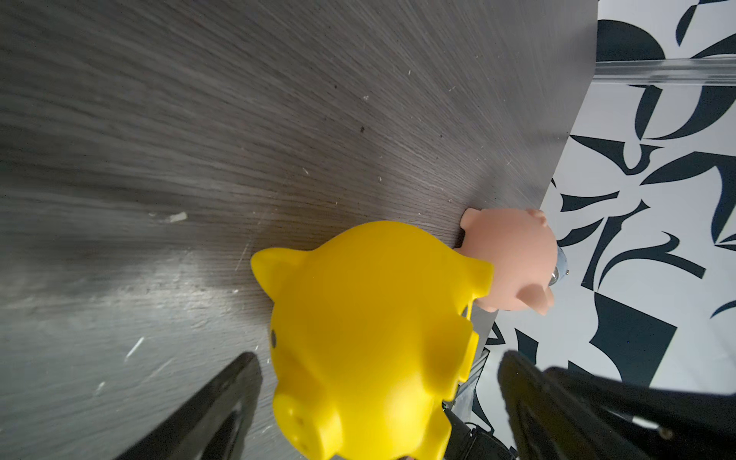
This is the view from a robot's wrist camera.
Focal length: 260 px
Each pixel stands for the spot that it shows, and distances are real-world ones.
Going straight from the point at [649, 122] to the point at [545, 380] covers 809 mm.
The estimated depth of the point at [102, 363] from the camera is 103 mm.
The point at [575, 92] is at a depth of 539 mm.
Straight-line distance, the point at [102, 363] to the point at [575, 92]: 751 mm.
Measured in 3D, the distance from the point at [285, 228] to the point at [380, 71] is 105 mm.
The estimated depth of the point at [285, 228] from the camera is 144 mm.
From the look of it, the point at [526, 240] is 268 mm from the camera.
